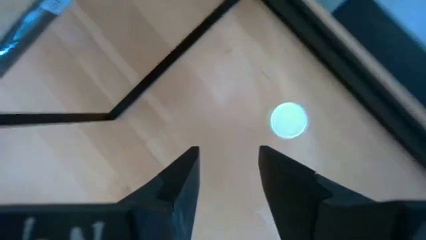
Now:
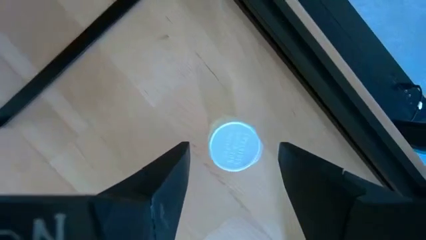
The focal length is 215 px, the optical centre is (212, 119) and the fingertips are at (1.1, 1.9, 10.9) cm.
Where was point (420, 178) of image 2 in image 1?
out of view
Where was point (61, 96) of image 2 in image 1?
[155, 96]
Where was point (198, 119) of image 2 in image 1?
[255, 111]
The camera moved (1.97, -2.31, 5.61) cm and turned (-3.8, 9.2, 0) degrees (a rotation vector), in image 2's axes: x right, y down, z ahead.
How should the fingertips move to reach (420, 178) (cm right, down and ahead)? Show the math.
Same point in image 1: out of view, so can't triangulate
Depth by eye ~ 17.2 cm
Right of the camera ~ 16.8 cm
Down from the camera ~ 4.8 cm
Offset = (right, down, depth) - fingertips = (16.8, 4.8, 17.2) - (1.1, 1.9, 10.9) = (15.7, 2.9, 6.3) cm
Between the fingers? no
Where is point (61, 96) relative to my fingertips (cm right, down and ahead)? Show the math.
Same point in image 1: (155, 96)
Lens distortion: small
Without the rotation = (155, 96) rotated by (3.8, -9.2, 0) degrees = (115, 80)
Parallax in x = 115 - 61 = 54 px
Pixels from centre = 115 - 212 = -97 px
Depth = (focal length * move right - pixels from centre * move ahead) / parallax = (215 * 1.97 - (-97) * 5.61) / 54 = (423.55 - (-544.17)) / 54 = 967.72 / 54 = 17.9 cm
Right of the camera = (x - centre x) * depth / focal length = (61 - 212) * 17.9 / 215 = -12.6 cm
Down from the camera = (y - centre y) * depth / focal length = (96 - 119) * 17.9 / 215 = -1.9 cm
Offset = (right, down, depth) - fingertips = (-12.6, -1.9, 17.9) - (1.1, 1.9, 10.9) = (-13.7, -3.8, 7.0) cm
Between the fingers? no
